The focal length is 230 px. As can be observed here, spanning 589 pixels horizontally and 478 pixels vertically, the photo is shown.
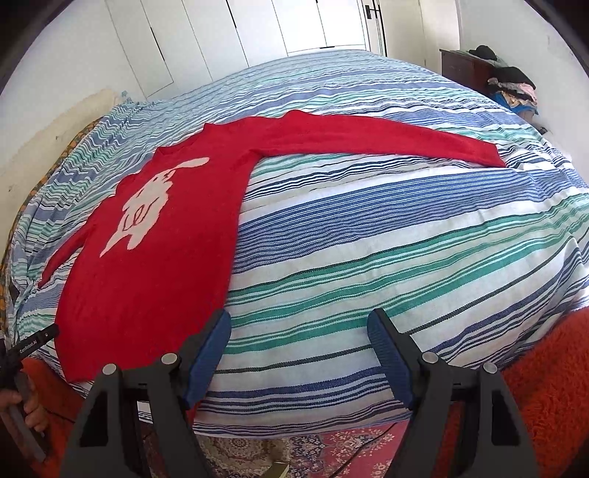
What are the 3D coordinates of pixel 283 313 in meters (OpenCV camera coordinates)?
(-0.009, 0.037, 0.136)

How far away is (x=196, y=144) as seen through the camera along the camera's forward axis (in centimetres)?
38.2

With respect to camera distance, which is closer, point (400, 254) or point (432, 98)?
point (400, 254)

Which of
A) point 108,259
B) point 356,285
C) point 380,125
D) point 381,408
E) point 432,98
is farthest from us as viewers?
point 432,98

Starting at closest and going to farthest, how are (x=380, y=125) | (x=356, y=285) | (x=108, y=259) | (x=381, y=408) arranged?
(x=381, y=408), (x=356, y=285), (x=108, y=259), (x=380, y=125)

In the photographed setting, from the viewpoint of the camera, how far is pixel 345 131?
269 millimetres

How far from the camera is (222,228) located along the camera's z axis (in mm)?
192

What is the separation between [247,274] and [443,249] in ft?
0.459

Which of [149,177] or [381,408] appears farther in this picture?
[149,177]

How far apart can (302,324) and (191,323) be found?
0.080 meters

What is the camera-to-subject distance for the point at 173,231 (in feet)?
0.692

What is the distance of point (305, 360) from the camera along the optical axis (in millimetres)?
116

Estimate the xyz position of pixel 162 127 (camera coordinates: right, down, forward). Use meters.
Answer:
(-0.518, -0.487, 0.659)

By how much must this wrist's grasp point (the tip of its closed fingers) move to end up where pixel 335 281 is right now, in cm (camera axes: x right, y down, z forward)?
(2.3, -1.9, 1.1)

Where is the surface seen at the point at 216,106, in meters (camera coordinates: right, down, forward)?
(-0.250, -0.452, 0.559)

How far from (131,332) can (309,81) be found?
0.685m

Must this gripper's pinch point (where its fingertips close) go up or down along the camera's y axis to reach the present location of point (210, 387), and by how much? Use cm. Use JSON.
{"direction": "down", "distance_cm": 4.9}

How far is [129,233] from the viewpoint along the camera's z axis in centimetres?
24.2

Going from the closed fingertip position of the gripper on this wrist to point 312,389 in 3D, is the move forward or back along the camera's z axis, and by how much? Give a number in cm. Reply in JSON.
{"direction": "back", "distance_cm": 2.2}

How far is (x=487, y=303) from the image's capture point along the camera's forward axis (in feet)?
0.321

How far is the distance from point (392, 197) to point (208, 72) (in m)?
2.406

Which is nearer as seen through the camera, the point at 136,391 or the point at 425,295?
the point at 136,391

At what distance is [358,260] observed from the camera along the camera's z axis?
145mm

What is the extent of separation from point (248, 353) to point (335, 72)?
75.9cm

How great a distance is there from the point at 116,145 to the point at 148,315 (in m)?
1.112

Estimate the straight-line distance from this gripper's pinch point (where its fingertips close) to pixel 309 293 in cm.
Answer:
1.7

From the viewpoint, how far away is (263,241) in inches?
6.90
